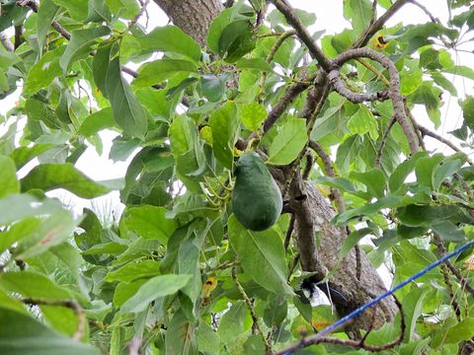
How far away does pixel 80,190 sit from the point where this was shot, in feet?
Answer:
4.0 ft
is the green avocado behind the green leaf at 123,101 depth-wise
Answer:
No
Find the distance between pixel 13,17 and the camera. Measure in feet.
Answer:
7.0 ft
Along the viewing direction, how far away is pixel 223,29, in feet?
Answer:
5.9 ft
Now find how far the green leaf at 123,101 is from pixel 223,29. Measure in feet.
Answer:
0.7 ft
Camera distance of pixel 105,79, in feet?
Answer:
5.8 ft
